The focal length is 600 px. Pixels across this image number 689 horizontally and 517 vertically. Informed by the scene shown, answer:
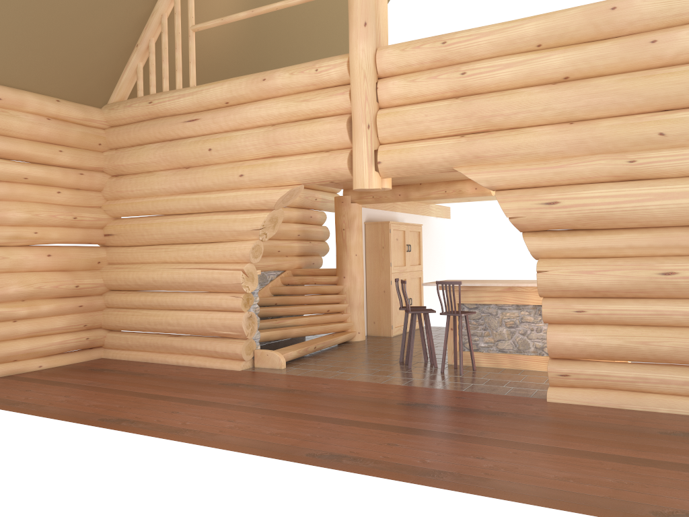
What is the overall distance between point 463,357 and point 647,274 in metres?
3.37

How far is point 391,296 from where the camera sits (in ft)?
40.7

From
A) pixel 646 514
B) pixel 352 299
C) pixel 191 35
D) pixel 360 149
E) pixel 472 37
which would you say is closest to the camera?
pixel 646 514

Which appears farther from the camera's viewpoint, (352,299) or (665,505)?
(352,299)

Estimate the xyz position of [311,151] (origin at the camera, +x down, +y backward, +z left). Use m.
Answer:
(-1.54, -8.55, 0.48)

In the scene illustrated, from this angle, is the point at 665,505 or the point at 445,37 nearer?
the point at 665,505

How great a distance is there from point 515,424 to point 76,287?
7.48m

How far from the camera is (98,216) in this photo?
10400 millimetres

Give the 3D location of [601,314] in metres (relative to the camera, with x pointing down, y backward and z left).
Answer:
(0.62, -6.59, -2.84)

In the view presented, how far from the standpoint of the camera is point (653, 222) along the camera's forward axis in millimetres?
6379

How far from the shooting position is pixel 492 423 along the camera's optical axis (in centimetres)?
597

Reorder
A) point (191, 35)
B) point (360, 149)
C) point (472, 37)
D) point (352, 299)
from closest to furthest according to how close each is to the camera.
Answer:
1. point (472, 37)
2. point (360, 149)
3. point (191, 35)
4. point (352, 299)

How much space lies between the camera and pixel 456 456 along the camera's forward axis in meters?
5.02

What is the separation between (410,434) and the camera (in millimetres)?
5670

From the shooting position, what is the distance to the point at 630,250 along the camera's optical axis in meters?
6.55

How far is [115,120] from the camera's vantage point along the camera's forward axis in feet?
34.3

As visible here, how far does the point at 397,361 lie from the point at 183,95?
549cm

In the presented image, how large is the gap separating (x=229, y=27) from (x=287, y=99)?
373cm

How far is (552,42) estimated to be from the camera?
6.93m

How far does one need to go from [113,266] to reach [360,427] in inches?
253

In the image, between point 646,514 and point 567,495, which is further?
point 567,495

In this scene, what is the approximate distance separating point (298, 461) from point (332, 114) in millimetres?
5067

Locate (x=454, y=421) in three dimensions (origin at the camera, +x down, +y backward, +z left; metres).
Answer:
(1.66, -6.07, -1.12)
